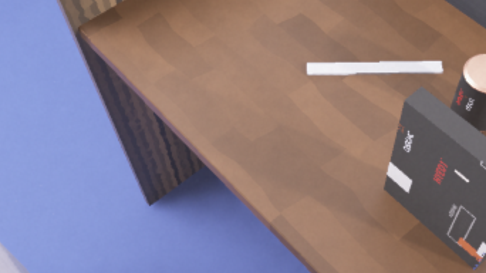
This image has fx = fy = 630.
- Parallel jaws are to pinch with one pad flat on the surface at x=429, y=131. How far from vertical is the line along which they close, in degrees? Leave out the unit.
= 89
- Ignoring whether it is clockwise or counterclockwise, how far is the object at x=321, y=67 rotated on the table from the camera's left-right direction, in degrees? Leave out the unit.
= 1
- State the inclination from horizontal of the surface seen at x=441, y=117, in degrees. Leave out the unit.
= 1
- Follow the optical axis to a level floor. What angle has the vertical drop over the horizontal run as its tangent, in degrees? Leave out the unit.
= 57
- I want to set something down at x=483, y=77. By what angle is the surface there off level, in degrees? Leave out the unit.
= 0
